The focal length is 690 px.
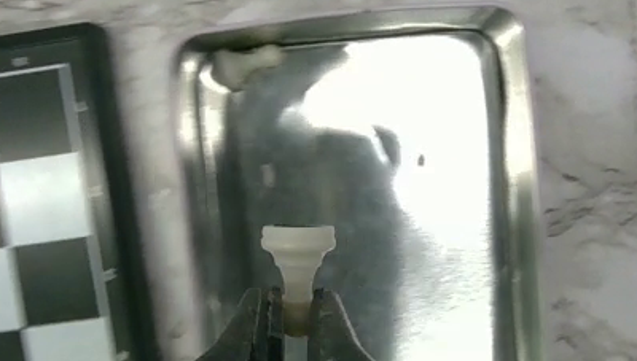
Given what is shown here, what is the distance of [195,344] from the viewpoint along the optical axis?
0.27 m

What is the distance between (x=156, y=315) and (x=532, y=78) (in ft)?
0.57

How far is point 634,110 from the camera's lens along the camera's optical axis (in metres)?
0.26

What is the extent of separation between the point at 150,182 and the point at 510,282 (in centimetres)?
14.6

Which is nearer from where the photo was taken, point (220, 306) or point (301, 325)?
point (301, 325)

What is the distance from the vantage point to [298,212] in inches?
10.58

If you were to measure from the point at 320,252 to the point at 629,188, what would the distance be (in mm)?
168

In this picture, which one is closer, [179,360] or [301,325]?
[301,325]

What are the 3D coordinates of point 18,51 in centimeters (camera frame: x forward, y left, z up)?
(25.8, 11.1, 4.7)

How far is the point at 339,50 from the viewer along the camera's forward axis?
266 millimetres

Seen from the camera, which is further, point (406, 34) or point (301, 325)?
point (406, 34)

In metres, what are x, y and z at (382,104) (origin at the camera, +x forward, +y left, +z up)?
(0.266, -0.025, 0.029)

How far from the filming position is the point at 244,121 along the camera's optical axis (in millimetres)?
269

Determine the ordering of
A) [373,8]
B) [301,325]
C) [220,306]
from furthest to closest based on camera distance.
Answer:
[220,306] > [373,8] > [301,325]

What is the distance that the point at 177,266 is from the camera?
273 mm

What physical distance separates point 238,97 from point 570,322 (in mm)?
157

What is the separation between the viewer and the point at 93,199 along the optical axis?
259 millimetres

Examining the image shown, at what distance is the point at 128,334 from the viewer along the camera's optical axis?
10.22 inches

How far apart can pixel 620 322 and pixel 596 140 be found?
7.2 cm

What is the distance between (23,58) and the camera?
0.26 meters

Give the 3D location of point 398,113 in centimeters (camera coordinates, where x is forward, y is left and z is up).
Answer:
(26.5, -3.1, 2.5)

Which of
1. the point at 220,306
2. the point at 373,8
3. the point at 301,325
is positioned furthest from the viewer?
the point at 220,306

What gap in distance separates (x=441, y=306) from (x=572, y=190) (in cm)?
6.7
